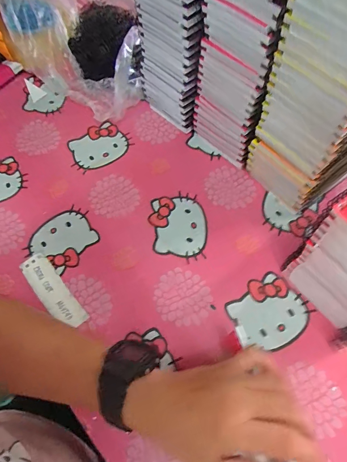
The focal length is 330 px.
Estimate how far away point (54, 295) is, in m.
0.386
